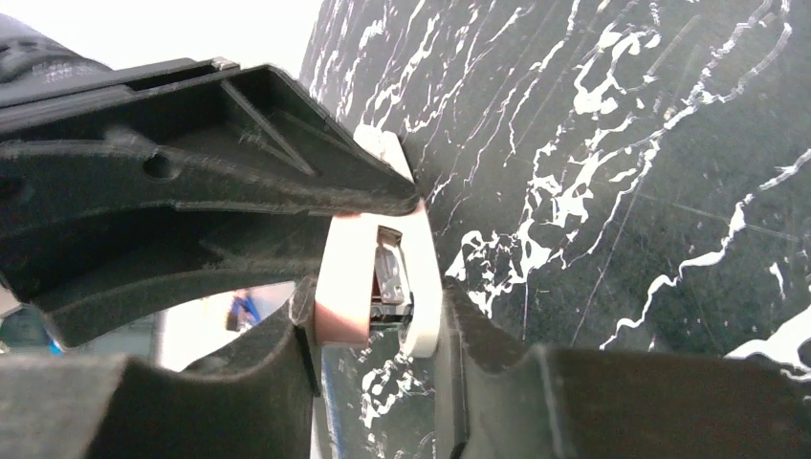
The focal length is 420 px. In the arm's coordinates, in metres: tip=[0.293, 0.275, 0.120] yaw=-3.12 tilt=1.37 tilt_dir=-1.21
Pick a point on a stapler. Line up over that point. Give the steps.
Stapler: pixel (344, 277)
Spot straight below the gripper: (572, 301)
Error right in the picture ≈ 0.017 m, ignoring height (the point only appears left of the landing spot because of the viewpoint)
Error up in the picture ≈ -0.003 m
Picture right, in the arm's axes = (cos(yaw), sin(yaw)) = (cos(-3.12), sin(-3.12)) = (-1.000, -0.022)
Picture up, in the arm's axes = (-sin(yaw), cos(yaw)) = (0.022, -1.000)
Move = error right · picture right + error up · picture up = 0.017 · (-1.000, -0.022) + (-0.003) · (0.022, -1.000) = (-0.017, 0.003) m
Target = tip + move = (0.293, 0.275) + (-0.017, 0.003) = (0.276, 0.278) m
Distance to move = √((-0.017)² + 0.003²) = 0.017 m
Lined up to begin with (within 0.02 m)? 0.017 < 0.02, so yes
